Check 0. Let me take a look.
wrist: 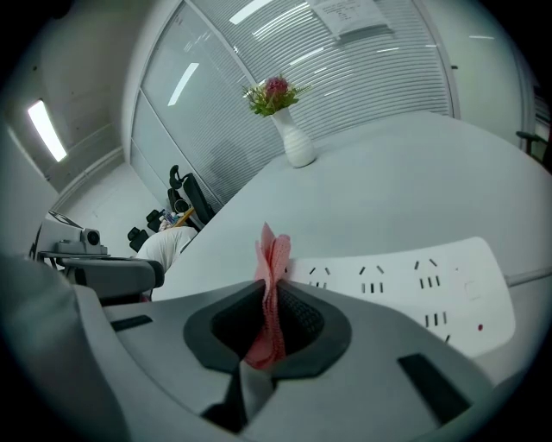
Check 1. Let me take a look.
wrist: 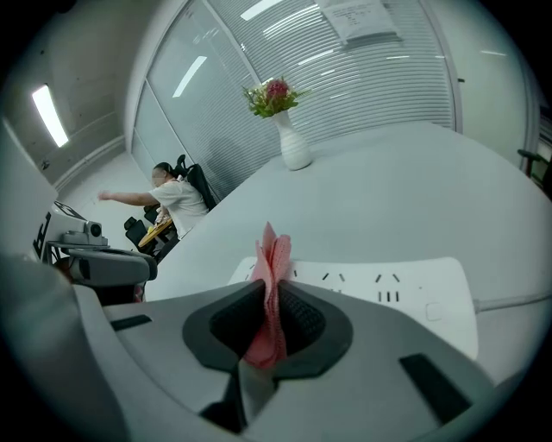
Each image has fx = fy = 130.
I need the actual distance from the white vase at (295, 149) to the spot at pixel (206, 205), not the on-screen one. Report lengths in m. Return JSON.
{"value_m": 1.027}
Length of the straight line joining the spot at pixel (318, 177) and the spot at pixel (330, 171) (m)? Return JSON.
{"value_m": 0.039}
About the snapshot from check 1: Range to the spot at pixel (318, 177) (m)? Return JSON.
{"value_m": 0.329}
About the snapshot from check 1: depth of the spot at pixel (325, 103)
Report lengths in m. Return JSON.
{"value_m": 0.560}
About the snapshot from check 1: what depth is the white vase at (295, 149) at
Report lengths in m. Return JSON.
{"value_m": 0.402}
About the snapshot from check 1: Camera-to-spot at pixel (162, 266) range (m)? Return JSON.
{"value_m": 0.340}
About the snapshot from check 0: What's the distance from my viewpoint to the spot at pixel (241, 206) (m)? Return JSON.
{"value_m": 0.445}
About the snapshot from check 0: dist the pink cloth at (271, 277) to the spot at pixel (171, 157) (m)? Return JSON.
{"value_m": 2.013}
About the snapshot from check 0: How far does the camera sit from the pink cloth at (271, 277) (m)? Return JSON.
{"value_m": 0.097}
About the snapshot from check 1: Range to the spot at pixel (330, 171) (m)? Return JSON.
{"value_m": 0.325}
